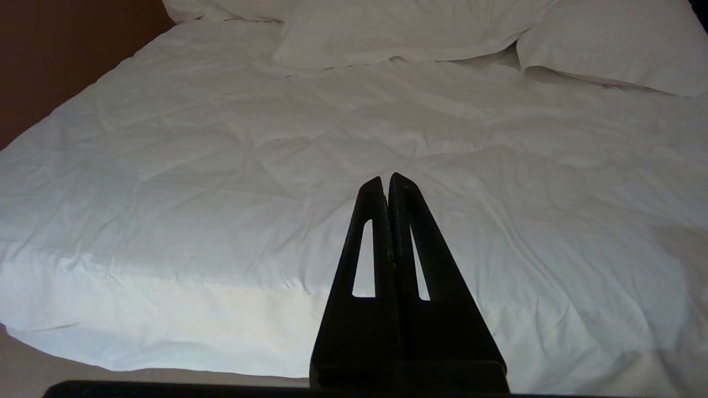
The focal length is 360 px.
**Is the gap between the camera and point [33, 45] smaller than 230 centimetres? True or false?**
True

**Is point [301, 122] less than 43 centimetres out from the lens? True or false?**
False

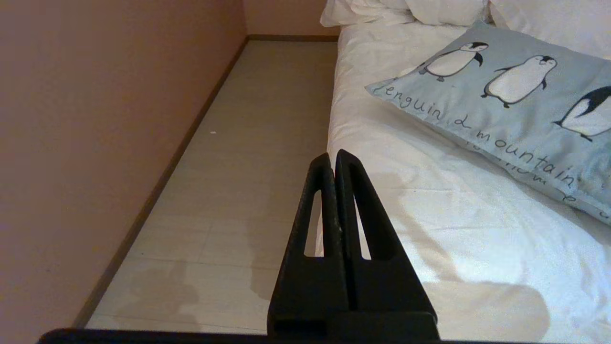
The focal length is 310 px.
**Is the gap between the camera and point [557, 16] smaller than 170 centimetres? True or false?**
True

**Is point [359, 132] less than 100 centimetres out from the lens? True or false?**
True

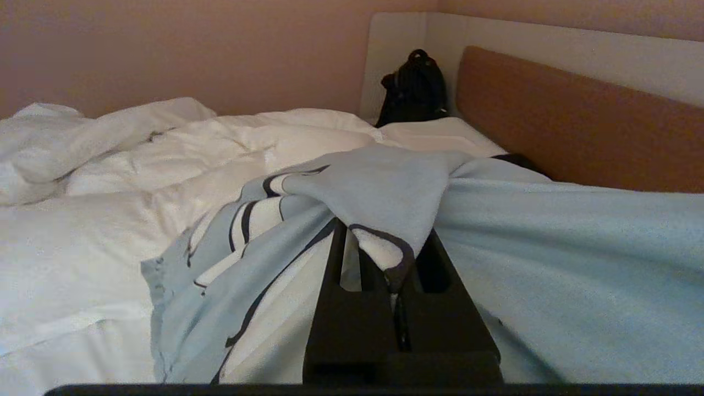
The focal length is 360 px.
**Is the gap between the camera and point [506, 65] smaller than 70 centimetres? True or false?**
False

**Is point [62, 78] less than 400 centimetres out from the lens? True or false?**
True

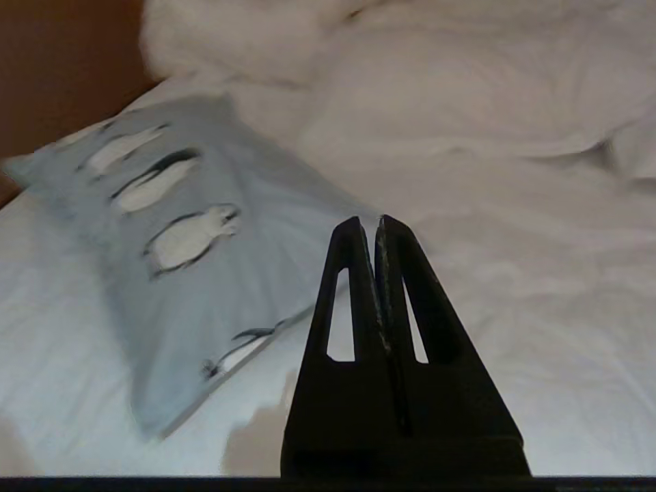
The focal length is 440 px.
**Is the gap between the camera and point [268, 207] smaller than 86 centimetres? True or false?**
True

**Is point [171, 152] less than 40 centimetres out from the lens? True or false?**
False

